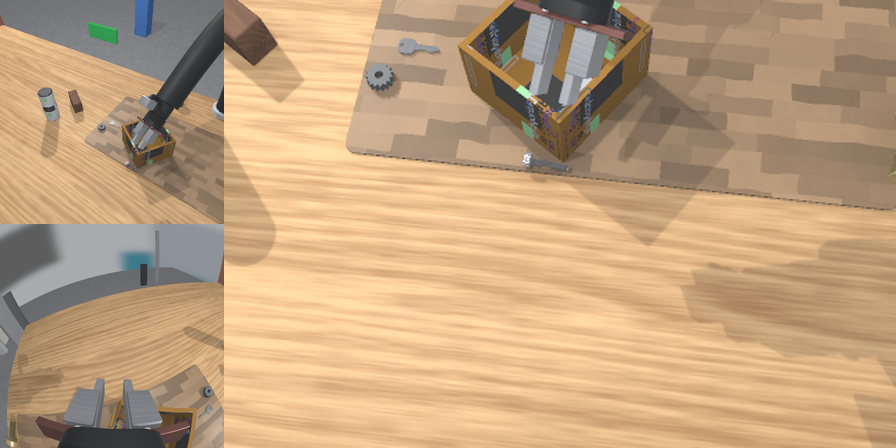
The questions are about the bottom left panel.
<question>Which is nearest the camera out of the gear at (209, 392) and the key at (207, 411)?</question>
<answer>The key.</answer>
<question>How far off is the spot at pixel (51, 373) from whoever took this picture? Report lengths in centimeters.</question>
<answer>27.4 cm.</answer>
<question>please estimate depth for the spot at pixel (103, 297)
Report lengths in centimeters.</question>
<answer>53.2 cm.</answer>
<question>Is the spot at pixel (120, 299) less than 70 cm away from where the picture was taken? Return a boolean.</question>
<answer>True</answer>
